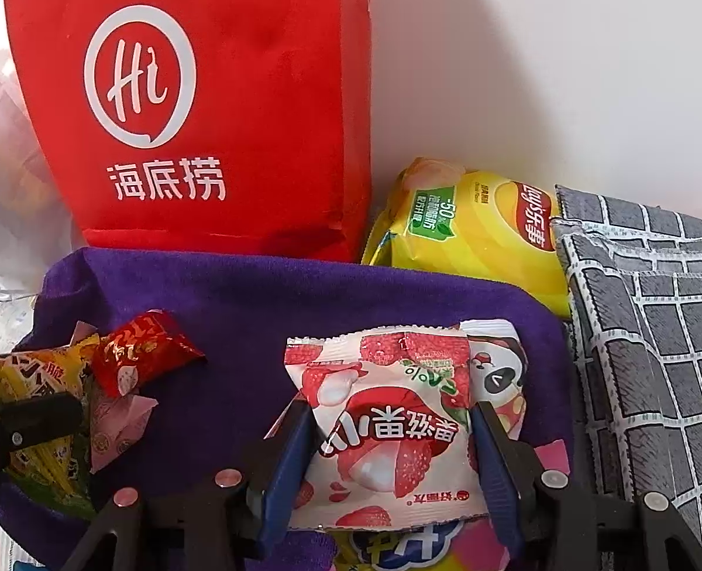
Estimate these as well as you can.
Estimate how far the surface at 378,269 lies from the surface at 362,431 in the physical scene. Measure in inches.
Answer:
Just about 4.7 inches.
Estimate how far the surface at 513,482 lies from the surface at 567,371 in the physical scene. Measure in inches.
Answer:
Just about 4.8 inches.
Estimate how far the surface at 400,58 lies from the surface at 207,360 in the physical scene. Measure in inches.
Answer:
Just about 9.6 inches.
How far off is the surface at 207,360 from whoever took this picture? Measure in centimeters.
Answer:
About 20.2 centimeters.
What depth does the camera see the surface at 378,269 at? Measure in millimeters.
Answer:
Roughly 204 millimeters from the viewpoint.
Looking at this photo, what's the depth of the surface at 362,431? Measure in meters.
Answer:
That's 0.097 meters.
